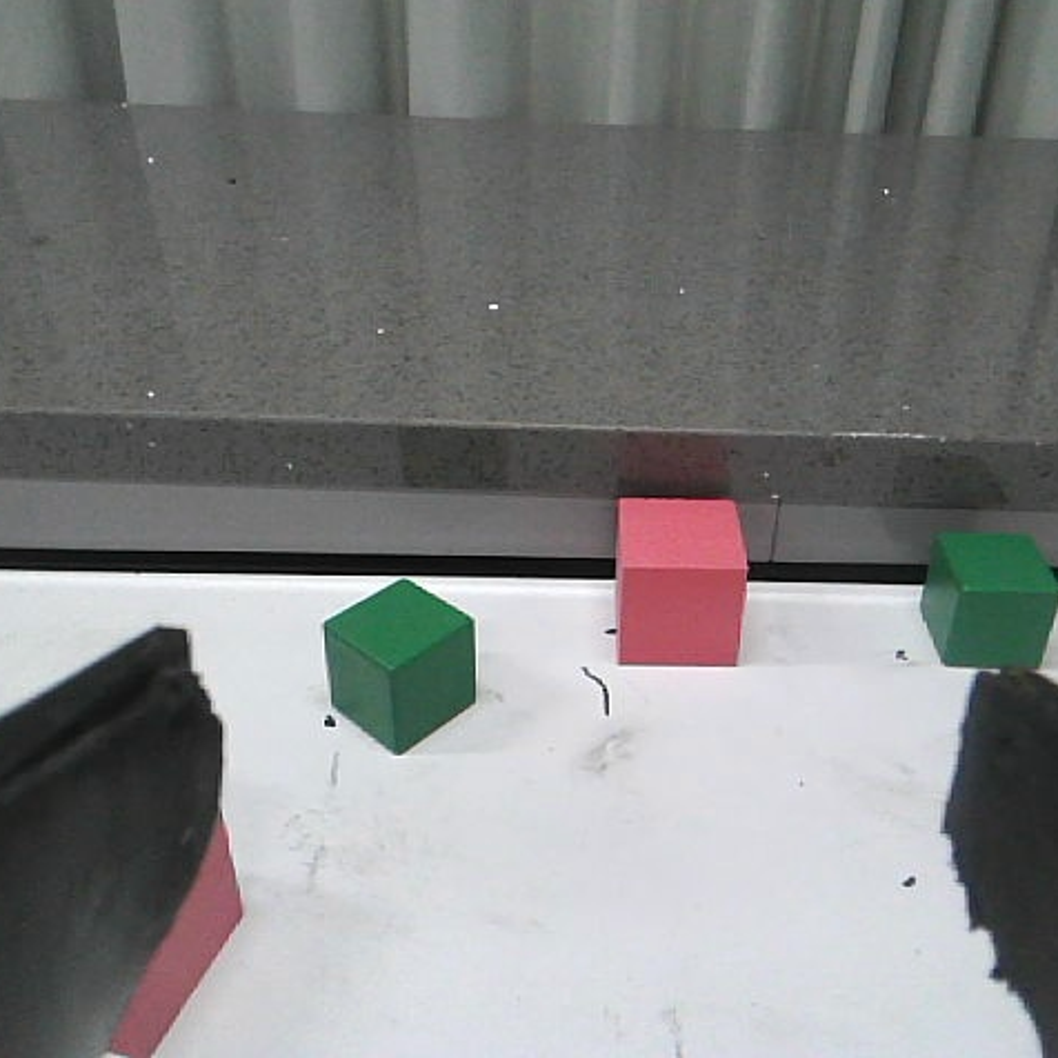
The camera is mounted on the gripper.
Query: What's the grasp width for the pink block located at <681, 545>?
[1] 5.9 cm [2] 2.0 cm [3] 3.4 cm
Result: 1
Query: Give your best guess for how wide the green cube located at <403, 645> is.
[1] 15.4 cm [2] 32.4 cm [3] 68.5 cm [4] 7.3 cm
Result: 4
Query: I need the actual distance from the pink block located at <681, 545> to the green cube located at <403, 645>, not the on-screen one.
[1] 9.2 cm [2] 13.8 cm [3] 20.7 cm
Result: 2
